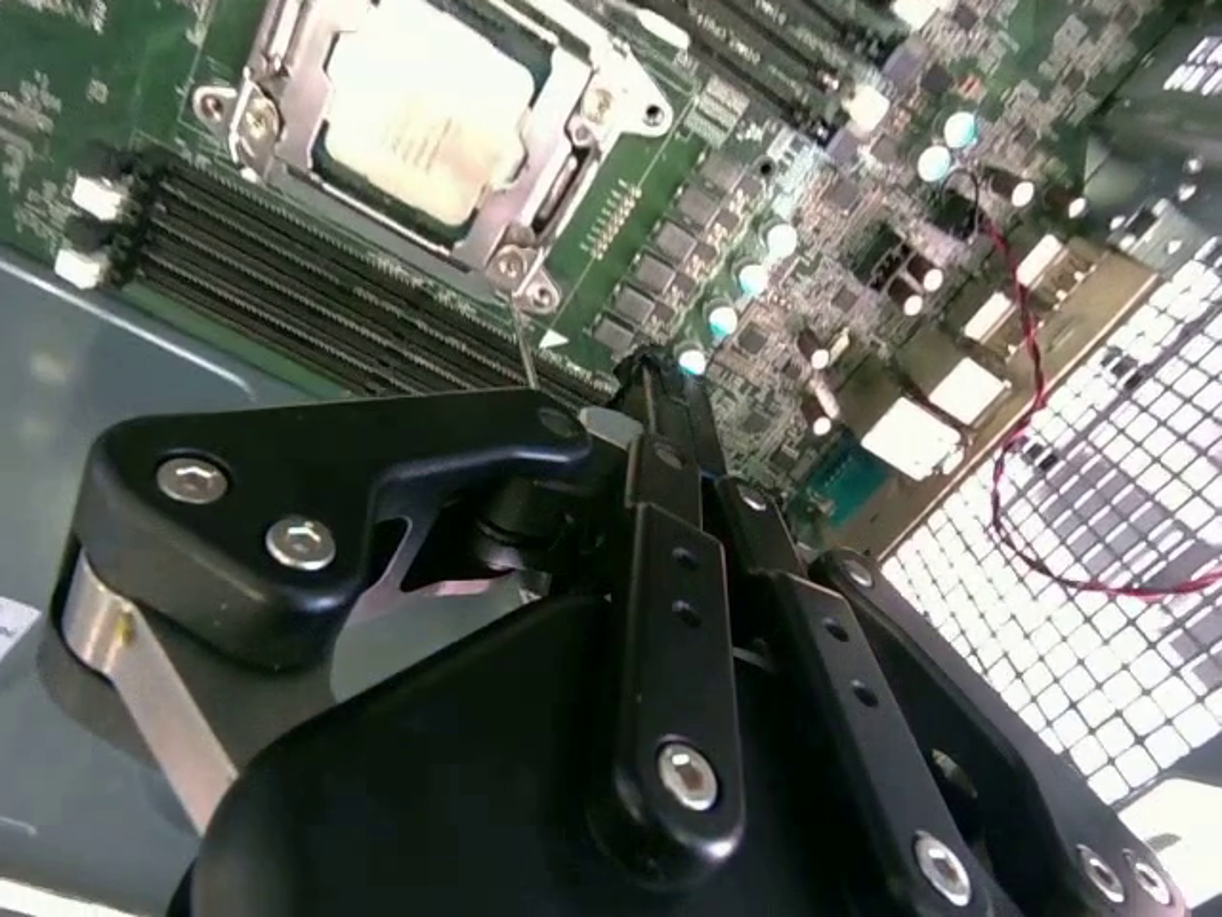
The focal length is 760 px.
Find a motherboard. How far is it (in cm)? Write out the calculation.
Pixel: (392, 195)
Edge pixels: (42, 261), (1087, 261)
Size in pixels = 1087 - 42 = 1045 px
True size ~ 28.2 cm
Distance = focal length * true size / size in pixels = 760 * 28.2 / 1045 = 20.5 cm
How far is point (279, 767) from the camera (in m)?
0.06
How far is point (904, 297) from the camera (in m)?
0.21
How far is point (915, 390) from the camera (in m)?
0.21
